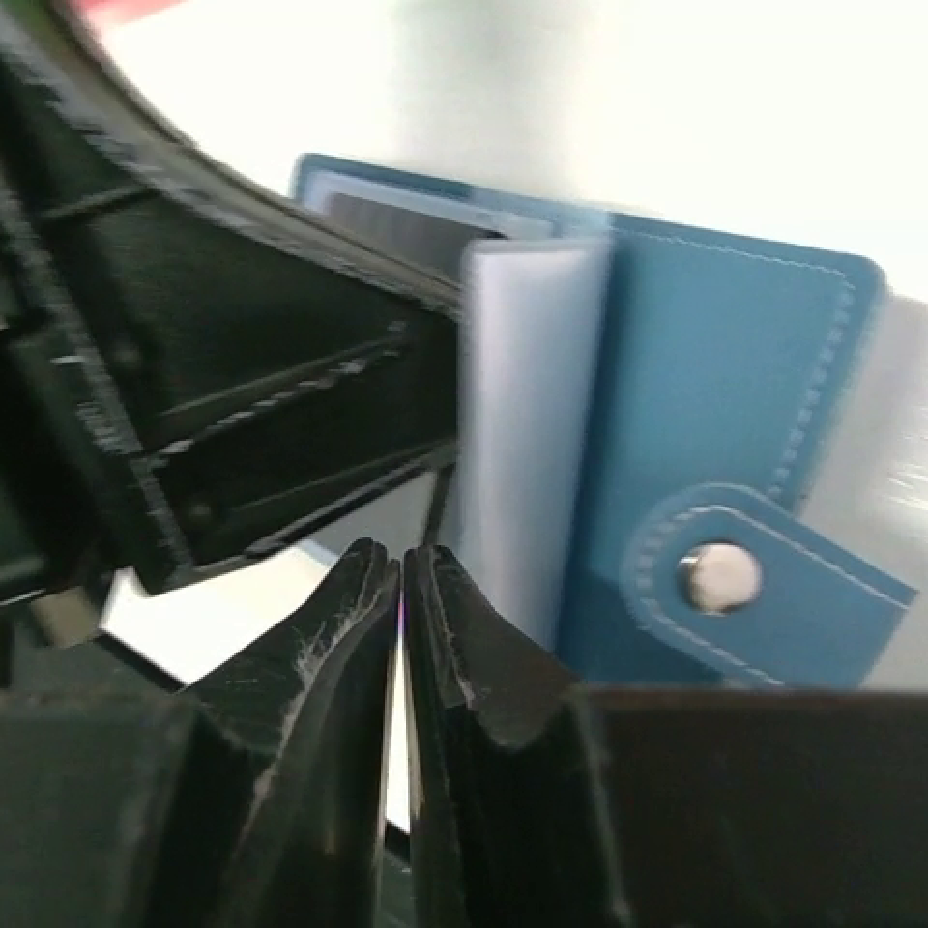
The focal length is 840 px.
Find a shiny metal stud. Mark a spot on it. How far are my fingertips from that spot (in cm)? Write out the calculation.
Where the fingertips would meet: at (397, 563), depth ~ 14.9 cm
Shiny metal stud: at (722, 575), depth ~ 12.8 cm
Ahead = object depth - fingertip depth = 12.8 - 14.9 = -2.1 cm
Right of the fingertips ~ 5.0 cm
Down from the fingertips ~ -0.1 cm
Distance = sqrt(ahead**2 + right**2 + down**2) = sqrt((-2.1)**2 + 5.0**2 + (-0.1)**2) = 5.4 cm
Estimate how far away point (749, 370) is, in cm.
13.5
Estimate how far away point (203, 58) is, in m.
0.244
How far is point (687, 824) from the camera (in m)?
0.031
